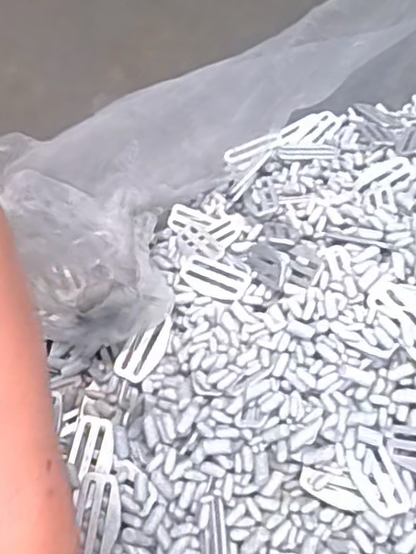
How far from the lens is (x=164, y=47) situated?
69.1 cm

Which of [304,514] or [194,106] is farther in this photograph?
[194,106]

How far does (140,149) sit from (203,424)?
26.0cm

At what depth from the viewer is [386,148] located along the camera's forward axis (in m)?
0.568

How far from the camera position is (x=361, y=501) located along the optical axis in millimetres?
398

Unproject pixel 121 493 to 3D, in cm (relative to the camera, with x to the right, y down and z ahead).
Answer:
(-5.8, 14.4, 41.2)

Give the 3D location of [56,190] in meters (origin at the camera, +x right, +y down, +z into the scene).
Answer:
(-0.112, -0.064, 0.459)

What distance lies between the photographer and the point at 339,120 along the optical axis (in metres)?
0.628

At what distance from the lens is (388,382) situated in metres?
0.418

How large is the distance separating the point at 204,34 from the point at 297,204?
10.49 inches

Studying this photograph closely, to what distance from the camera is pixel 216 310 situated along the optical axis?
471mm

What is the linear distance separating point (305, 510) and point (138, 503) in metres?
0.110

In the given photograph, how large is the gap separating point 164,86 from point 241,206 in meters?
0.155

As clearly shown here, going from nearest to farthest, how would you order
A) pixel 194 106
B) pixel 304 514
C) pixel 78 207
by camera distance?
pixel 304 514 → pixel 78 207 → pixel 194 106

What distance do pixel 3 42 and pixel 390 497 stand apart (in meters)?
0.603

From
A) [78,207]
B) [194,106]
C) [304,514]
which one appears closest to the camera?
[304,514]

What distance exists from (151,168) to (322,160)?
0.539 feet

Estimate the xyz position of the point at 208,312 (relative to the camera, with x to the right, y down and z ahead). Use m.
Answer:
(0.001, 0.027, 0.474)

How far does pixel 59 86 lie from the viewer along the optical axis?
2.193 feet

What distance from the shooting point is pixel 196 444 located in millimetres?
424

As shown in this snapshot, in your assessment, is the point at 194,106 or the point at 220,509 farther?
the point at 194,106

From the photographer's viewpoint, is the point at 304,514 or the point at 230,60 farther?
the point at 230,60

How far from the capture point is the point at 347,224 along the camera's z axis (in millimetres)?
494
